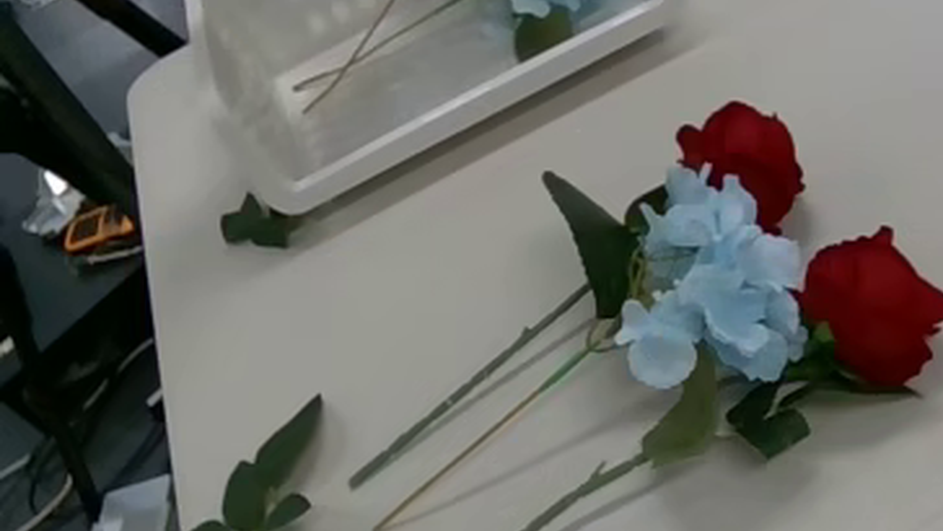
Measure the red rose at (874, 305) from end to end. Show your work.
Physical span ≈ 7.8 cm
Opposite edges: (827, 249), (924, 364)
Apparent span = √((924 - 827)² + (364 - 249)²) = 150 px
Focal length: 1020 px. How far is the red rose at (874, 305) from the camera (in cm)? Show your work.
Distance from the camera = focal length × physical span / apparent span = 1020 × 7.8 / 150 = 53.0 cm
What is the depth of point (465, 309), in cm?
68.0
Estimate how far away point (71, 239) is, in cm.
196.5
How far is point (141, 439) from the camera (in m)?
1.79
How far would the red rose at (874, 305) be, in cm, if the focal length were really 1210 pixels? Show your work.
Distance from the camera = focal length × physical span / apparent span = 1210 × 7.8 / 150 = 62.9 cm
